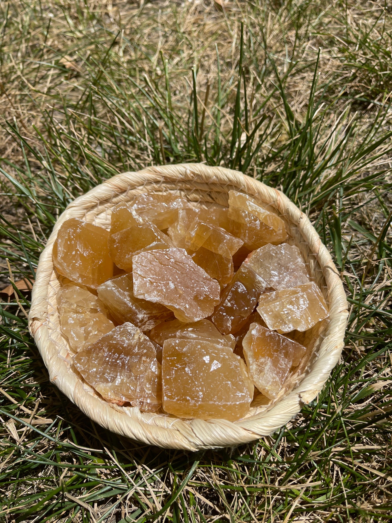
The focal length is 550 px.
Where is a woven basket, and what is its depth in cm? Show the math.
Pixel: (167, 425)
Endpoints: (39, 265), (340, 354)
Size in the image = sqrt((340 - 39)^2 + (354 - 265)^2) = 314 px
Actual size ≈ 19.9 cm
Distance = focal length * actual size / size in the image = 550 * 19.9 / 314 = 34.9 cm
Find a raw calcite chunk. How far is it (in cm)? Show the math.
Pixel: (204, 381)
Endpoints: (162, 359), (249, 404)
Size in the image = sqrt((249 - 162)^2 + (404 - 359)^2) = 98 px
Actual size ≈ 5.9 cm
Distance = focal length * actual size / size in the image = 550 * 5.9 / 98 = 33.1 cm
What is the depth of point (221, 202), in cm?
43.3
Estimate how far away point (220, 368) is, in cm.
33.1
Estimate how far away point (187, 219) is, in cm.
40.3
